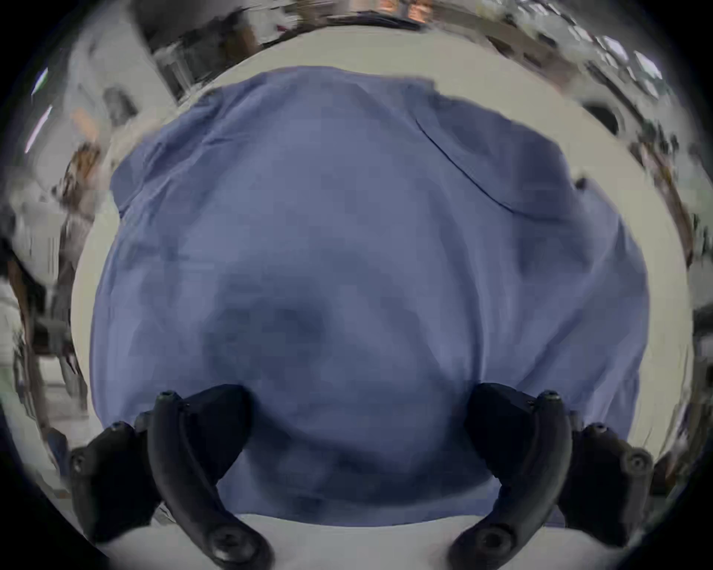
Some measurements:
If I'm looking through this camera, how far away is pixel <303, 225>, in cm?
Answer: 12.0 cm.
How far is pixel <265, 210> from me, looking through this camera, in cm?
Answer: 12.1 cm.
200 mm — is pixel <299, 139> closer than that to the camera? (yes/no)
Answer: Yes.
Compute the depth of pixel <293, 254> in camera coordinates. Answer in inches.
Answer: 4.7 in.
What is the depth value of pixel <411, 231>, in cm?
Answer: 11.9 cm.
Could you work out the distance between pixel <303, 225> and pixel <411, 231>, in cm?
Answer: 6.4 cm.
